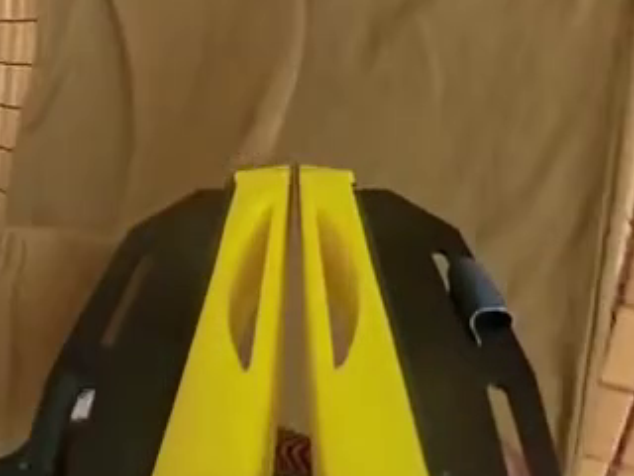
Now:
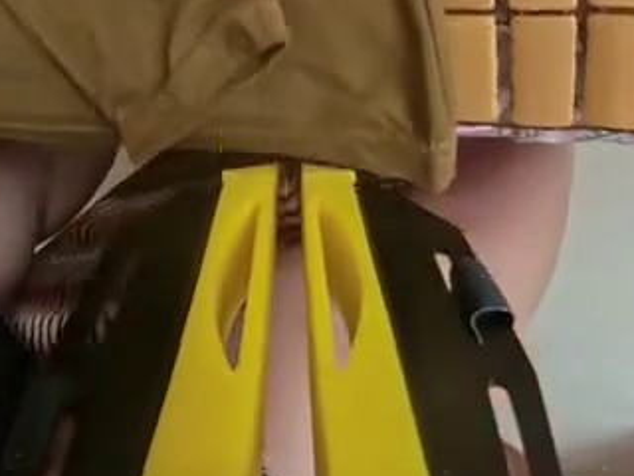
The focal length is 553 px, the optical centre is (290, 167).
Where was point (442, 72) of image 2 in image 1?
[594, 421]
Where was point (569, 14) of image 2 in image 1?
out of view
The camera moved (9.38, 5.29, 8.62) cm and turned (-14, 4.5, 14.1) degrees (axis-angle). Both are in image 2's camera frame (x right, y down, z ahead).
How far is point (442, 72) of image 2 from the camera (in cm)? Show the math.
Same point in image 1: (594, 421)
Lens distortion: too large to triangulate
Depth by eye ≈ 16.0 cm
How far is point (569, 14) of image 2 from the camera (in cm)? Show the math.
Same point in image 1: out of view, so can't triangulate
Depth by eye ≈ 14.4 cm
